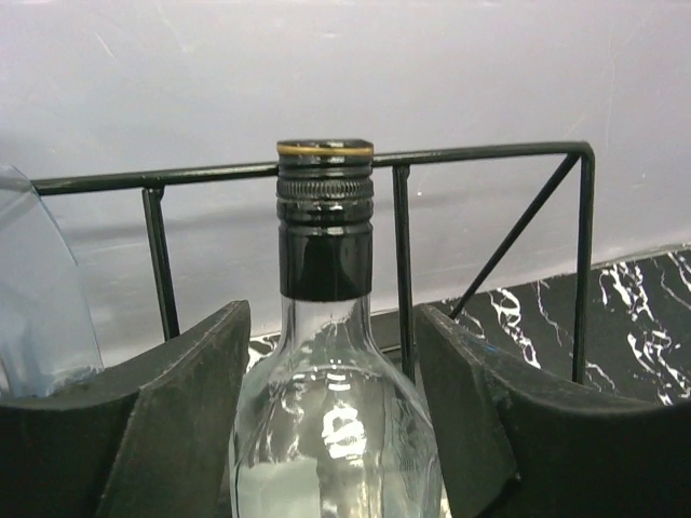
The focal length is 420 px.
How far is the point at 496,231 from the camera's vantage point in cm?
32.0

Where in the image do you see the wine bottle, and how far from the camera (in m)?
[329,421], 0.111 m

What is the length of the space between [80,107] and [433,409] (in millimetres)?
164

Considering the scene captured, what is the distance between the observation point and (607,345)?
1.201ft

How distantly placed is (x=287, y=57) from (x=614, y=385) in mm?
356

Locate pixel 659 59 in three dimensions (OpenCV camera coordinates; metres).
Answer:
(0.174, -0.110, 0.226)

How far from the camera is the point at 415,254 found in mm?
311

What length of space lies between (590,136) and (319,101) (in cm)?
18.3

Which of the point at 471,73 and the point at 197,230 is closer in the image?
the point at 471,73

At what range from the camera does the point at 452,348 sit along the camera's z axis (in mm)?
103

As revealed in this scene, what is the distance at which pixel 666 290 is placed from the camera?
41.2cm

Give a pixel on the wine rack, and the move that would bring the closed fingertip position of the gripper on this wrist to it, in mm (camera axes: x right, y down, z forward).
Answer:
(486, 151), offset (57, -59, 6)

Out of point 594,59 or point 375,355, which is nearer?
point 375,355

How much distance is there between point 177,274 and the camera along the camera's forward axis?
254 mm

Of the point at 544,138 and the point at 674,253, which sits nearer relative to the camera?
the point at 544,138

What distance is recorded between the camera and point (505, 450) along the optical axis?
2.85 inches

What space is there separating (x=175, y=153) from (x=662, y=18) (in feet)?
0.792

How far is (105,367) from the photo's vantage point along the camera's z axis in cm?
29.5

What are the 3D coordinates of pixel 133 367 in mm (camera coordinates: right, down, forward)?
(-43, 22, 88)
